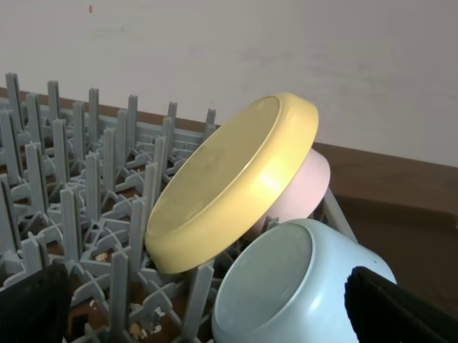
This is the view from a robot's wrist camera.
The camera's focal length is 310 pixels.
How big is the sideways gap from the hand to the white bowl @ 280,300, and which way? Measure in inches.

1.4 inches right

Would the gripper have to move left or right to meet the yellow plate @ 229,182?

right

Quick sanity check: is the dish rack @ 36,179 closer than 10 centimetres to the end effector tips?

no

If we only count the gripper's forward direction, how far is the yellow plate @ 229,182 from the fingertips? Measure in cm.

9.7 centimetres

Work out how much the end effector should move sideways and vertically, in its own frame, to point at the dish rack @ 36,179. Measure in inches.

6.3 inches left / 2.4 inches down

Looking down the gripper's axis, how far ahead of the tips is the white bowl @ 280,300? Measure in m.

0.040 metres

